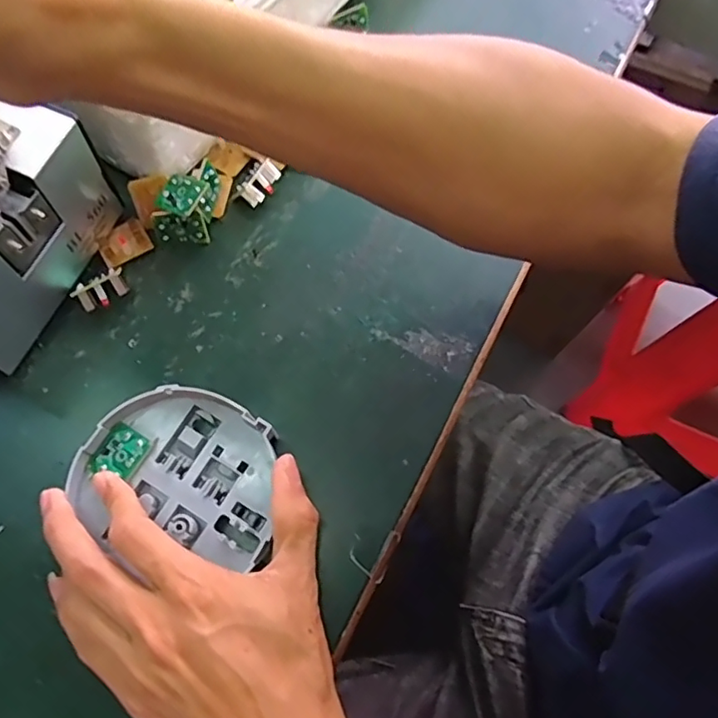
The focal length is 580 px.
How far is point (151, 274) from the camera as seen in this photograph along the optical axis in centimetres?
34.5

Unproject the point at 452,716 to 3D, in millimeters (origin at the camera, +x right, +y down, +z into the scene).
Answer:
(72, 280, 441)

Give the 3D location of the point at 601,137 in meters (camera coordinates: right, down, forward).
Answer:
(0.096, -0.087, 0.242)

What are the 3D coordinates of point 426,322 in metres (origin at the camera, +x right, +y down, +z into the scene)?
(0.038, -0.020, 0.339)

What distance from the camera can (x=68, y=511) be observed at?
261 millimetres

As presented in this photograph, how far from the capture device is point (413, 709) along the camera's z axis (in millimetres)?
451

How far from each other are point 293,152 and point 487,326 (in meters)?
0.164

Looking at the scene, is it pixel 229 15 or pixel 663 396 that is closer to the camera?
pixel 229 15

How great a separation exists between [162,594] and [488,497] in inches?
13.76

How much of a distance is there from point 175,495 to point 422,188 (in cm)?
18.7

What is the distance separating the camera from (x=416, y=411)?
0.321m

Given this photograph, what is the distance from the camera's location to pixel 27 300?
1.017 ft

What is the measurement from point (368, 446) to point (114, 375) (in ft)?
0.491

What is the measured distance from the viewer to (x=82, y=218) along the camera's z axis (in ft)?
1.049

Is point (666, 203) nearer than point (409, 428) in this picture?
Yes

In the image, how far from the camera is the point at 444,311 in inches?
13.52

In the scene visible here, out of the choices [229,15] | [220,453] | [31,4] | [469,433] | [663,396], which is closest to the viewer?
[31,4]

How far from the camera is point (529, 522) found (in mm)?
500

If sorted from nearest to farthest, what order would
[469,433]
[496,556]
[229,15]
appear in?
1. [229,15]
2. [496,556]
3. [469,433]

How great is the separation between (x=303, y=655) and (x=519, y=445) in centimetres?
34.9

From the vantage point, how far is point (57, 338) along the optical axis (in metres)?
0.327

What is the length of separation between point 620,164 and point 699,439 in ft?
2.766

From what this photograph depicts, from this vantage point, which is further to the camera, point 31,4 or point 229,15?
point 229,15
